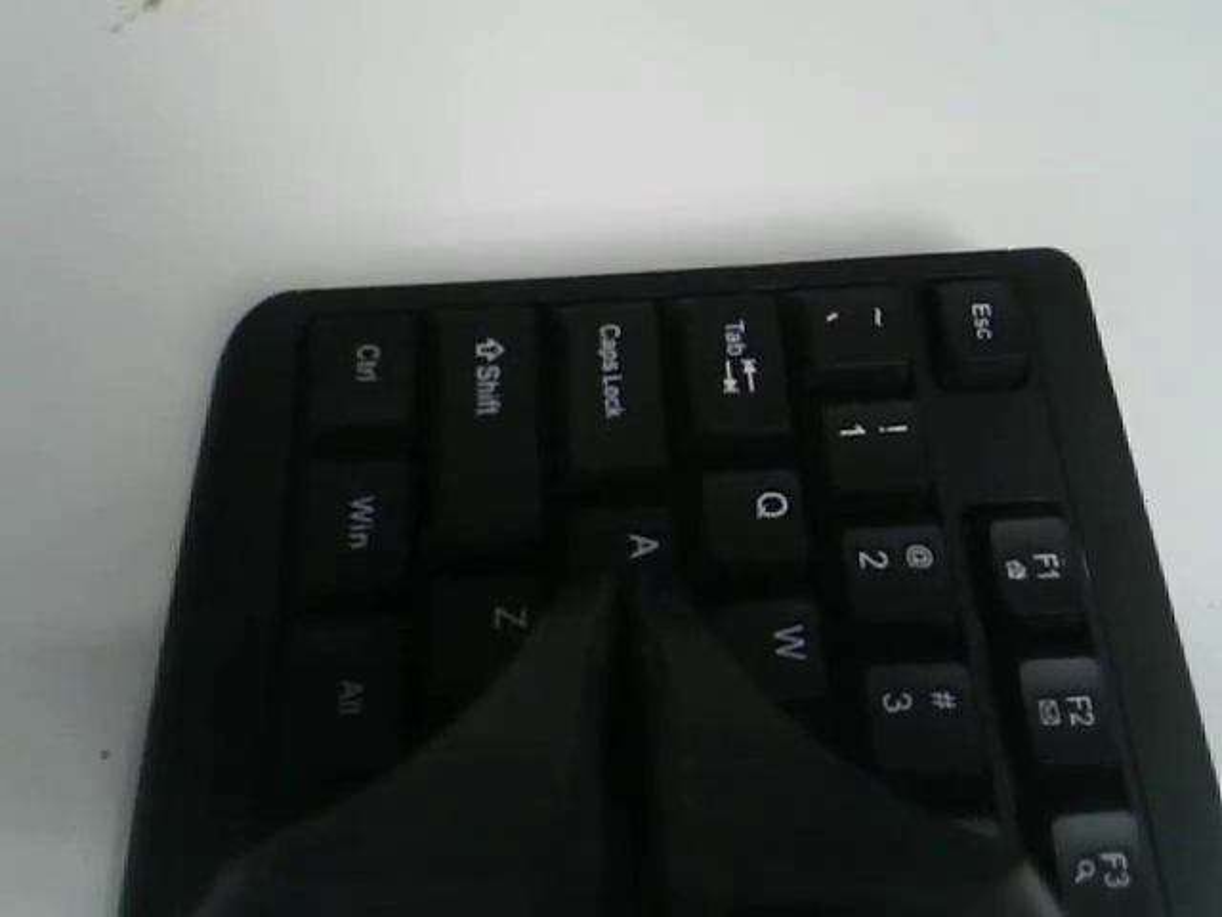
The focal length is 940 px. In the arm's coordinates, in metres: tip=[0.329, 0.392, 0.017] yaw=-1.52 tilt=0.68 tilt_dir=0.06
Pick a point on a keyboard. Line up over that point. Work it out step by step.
Keyboard: at (871, 453)
Spot straight below the gripper: (616, 693)
Gap right in the image ≈ 0.037 m
Gap up in the image ≈ 0.034 m
Image right, in the arm's axes = (cos(yaw), sin(yaw)) = (cos(-1.52), sin(-1.52)) = (0.051, -0.999)
Image up, in the arm's axes = (-sin(yaw), cos(yaw)) = (0.999, 0.051)
Move = gap right × image right + gap up × image up = 0.037 × (0.051, -0.999) + 0.034 × (0.999, 0.051) = (0.036, -0.035) m
Target = tip + move = (0.329, 0.392) + (0.036, -0.035) = (0.365, 0.357) m
Length of the move = √(0.036² + (-0.035)²) = 0.050 m
Already lined up (within 0.02 m)? 0.050 ≥ 0.02, so no
